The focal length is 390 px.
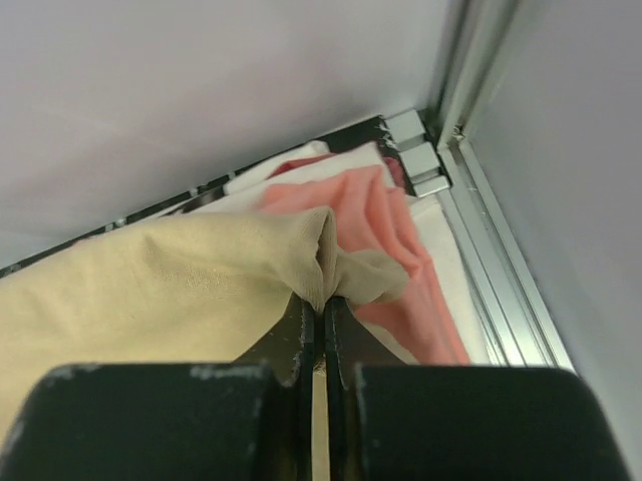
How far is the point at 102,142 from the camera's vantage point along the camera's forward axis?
0.22 m

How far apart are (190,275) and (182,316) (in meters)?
0.02

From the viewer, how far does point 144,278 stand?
0.17m

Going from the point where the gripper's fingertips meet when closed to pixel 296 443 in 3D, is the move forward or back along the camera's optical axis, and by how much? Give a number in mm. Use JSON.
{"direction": "back", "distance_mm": 93}

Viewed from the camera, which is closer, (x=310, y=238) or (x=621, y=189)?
(x=310, y=238)

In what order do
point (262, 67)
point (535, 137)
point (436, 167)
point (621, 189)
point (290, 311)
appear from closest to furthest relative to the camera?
point (290, 311)
point (621, 189)
point (262, 67)
point (535, 137)
point (436, 167)

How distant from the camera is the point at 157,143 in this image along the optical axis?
0.24 metres

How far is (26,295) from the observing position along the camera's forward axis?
0.607 ft

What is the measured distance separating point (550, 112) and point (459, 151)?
0.11 m

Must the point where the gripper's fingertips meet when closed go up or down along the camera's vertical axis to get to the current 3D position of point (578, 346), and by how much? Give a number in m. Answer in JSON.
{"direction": "down", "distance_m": 0.052}

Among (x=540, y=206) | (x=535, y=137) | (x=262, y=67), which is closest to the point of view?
(x=262, y=67)

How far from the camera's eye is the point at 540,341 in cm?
29.7

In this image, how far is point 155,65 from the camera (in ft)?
0.58

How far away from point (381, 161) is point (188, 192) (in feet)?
0.54

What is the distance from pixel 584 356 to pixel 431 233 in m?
0.14

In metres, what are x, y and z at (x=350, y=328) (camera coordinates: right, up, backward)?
(0.007, -0.022, -0.101)

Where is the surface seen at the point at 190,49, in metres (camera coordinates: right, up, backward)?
(-0.061, 0.088, -0.175)

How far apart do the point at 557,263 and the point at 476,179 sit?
0.312 ft

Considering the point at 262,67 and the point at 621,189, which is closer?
the point at 621,189

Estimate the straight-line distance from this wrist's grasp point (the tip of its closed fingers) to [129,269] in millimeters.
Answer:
89

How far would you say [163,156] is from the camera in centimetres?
25.2

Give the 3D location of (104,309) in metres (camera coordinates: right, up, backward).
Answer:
(-0.101, -0.030, -0.179)

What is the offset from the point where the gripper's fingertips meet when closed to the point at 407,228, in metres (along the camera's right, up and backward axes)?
(0.047, 0.028, -0.066)

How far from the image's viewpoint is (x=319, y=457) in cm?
10.7

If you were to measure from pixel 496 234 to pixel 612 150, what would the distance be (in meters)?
0.15

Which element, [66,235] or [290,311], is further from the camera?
[66,235]

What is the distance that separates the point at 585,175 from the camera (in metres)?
0.20
